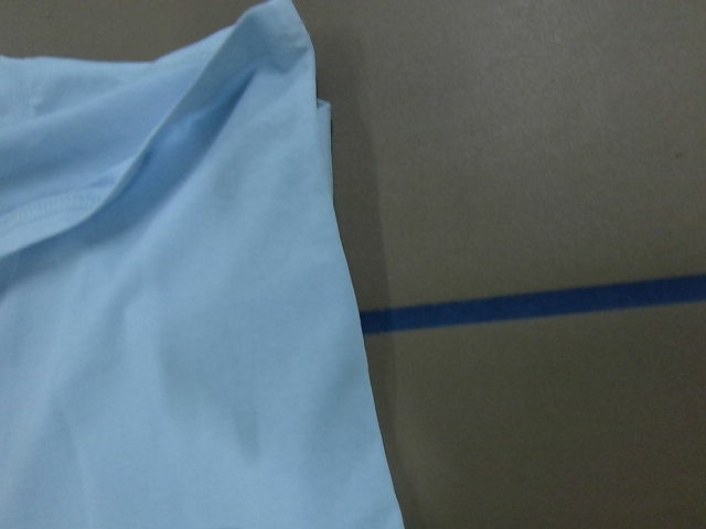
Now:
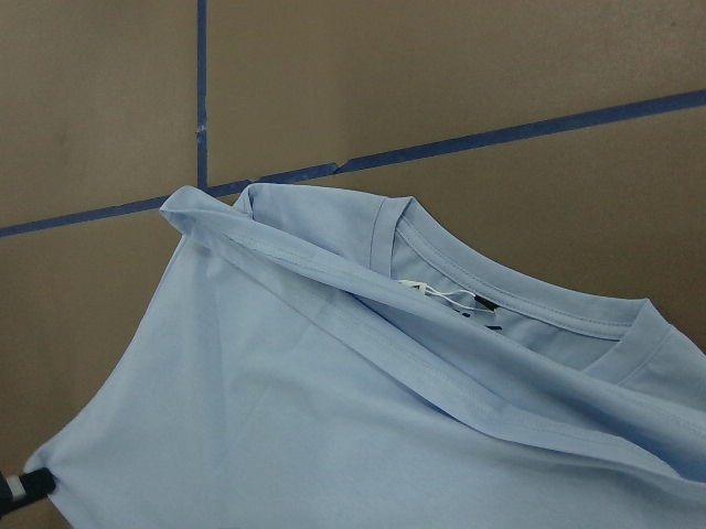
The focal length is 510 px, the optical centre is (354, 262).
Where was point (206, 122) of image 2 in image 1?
out of view
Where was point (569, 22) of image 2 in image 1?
[517, 136]
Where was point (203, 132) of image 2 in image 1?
out of view
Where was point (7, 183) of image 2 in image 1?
out of view
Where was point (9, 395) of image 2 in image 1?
out of view
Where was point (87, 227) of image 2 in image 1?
out of view
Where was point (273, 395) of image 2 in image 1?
out of view
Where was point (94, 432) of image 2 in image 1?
out of view
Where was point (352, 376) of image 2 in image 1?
out of view
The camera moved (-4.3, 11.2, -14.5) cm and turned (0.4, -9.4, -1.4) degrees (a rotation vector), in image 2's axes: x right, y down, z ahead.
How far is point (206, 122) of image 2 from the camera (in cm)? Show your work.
Match in image 1: out of view, so can't triangulate
Estimated depth ≈ 44.7 cm
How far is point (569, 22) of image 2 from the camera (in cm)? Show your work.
Match in image 1: (517, 136)
Lens distortion: small
With the camera's turn undone = (517, 136) rotated by (-0.4, 9.4, 1.4) degrees = (618, 136)
Parallax in y = 136 − 22 = 114 px
Pixels from centre = 136 − 262 = -126 px
Depth = (focal length × move down − pixels from centre × move ahead) / parallax = (510 × 11.2 − (-126) × (-14.5)) / 114 = (5712 − 1827) / 114 = 3885 / 114 = 34.1 cm
